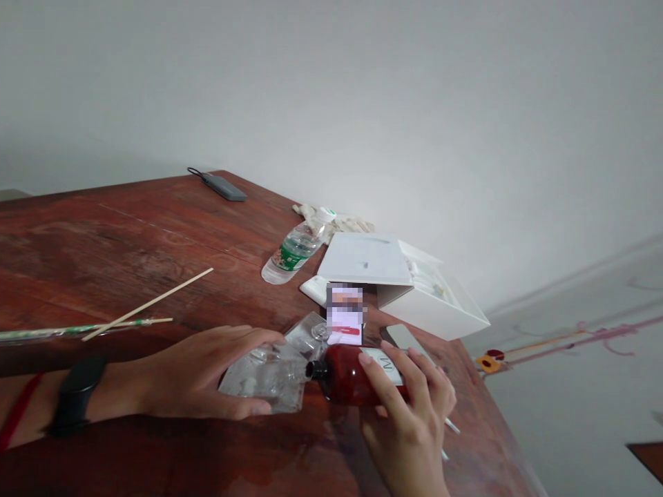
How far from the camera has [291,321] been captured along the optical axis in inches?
14.65

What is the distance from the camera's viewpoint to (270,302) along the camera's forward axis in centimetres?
38.9

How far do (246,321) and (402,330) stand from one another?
32.1 cm

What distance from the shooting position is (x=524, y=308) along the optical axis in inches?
52.40

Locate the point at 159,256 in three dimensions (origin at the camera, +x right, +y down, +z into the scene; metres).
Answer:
(-0.294, 0.020, 0.353)

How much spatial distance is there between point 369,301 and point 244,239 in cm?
36.4

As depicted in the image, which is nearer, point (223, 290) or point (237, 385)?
point (237, 385)

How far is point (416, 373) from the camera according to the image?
0.738 feet

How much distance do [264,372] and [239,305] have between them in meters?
0.15

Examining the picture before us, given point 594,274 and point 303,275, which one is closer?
point 303,275

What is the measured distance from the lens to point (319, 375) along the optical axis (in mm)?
224

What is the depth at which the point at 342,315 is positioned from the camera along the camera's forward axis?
16.34 inches

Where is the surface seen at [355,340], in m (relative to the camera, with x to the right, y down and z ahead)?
(0.041, 0.214, 0.381)

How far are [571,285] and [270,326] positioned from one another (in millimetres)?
1645

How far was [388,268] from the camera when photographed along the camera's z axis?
0.52m

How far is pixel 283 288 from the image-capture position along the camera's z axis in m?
0.43

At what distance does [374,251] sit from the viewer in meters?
0.60

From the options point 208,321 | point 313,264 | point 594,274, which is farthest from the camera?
point 594,274

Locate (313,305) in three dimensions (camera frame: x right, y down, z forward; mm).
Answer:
(-36, 152, 430)

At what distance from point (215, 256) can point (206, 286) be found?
96mm

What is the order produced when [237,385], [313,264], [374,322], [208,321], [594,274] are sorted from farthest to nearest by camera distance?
[594,274] → [313,264] → [374,322] → [208,321] → [237,385]

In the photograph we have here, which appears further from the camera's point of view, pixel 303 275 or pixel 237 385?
pixel 303 275

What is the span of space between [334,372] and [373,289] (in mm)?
385
